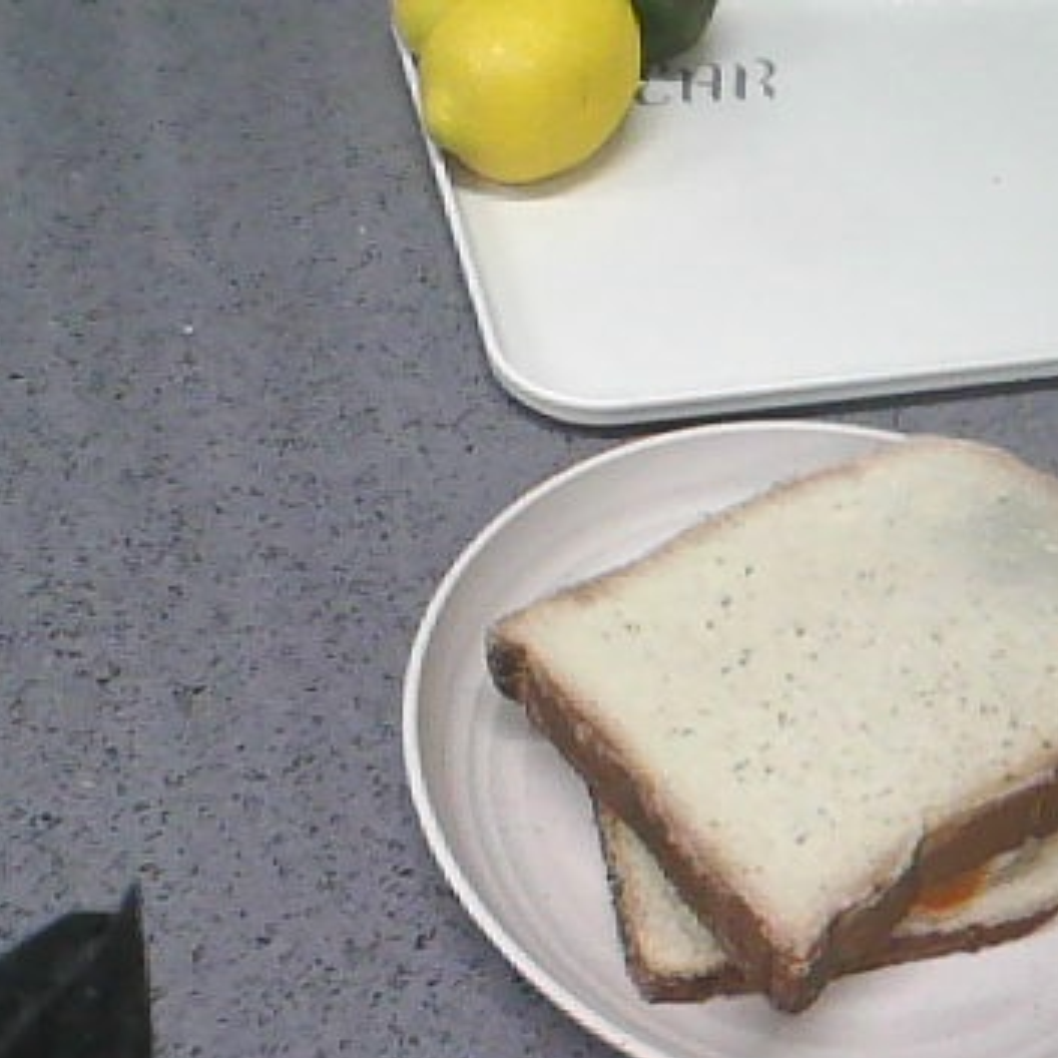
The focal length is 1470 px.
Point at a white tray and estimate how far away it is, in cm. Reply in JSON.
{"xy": [879, 196], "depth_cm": 53.0}
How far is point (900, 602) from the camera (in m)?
0.327
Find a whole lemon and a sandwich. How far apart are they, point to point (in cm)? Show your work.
Whole lemon: at (524, 76), depth ≈ 47.7 cm
Sandwich: at (861, 689), depth ≈ 30.9 cm
Offset across the image ≈ 21.1 cm
Depth offset = 47.7 - 30.9 = 16.8 cm
Straight-line distance = sqrt(offset across the image^2 + depth offset^2) = sqrt(21.1^2 + 16.8^2) = 27.0 cm
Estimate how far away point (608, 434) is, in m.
0.438
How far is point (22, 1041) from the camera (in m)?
0.084
